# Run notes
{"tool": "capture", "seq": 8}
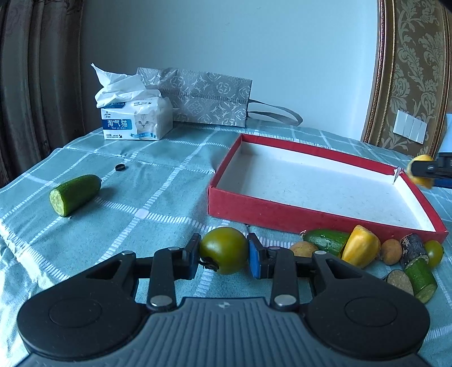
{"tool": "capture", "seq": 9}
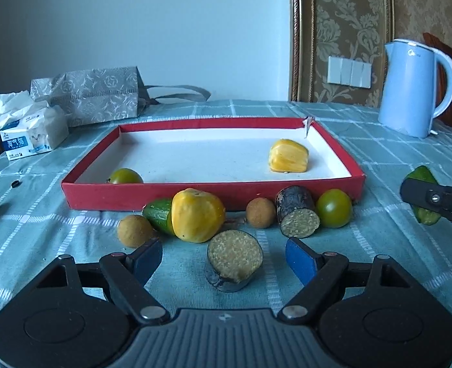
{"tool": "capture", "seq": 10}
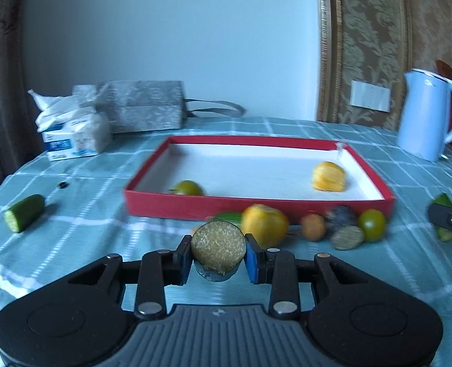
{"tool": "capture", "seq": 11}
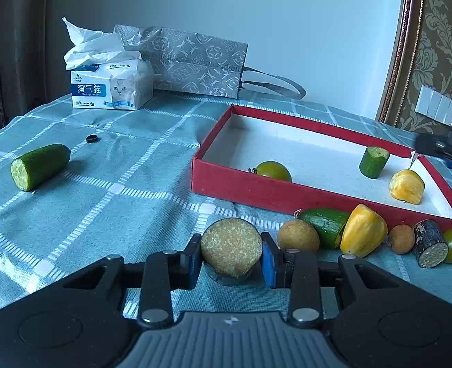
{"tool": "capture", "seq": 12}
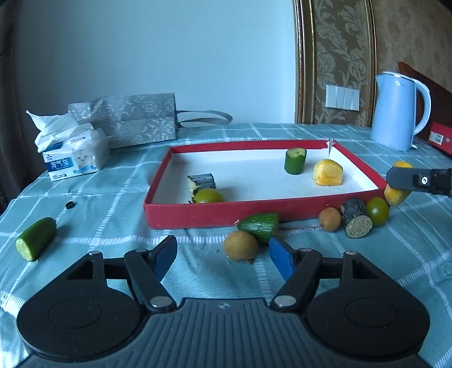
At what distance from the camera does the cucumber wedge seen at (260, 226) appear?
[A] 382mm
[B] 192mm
B

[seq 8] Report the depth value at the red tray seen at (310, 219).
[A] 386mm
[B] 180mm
B

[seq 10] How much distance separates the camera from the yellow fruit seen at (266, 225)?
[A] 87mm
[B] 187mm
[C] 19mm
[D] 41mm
B

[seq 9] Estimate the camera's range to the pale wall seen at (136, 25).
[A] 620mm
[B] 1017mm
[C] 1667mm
A

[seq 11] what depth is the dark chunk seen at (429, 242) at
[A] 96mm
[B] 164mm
B

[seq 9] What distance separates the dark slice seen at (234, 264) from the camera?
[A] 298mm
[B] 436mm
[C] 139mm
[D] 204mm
C

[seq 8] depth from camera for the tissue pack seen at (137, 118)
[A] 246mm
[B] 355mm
B

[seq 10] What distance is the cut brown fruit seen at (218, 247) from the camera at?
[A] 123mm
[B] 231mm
A

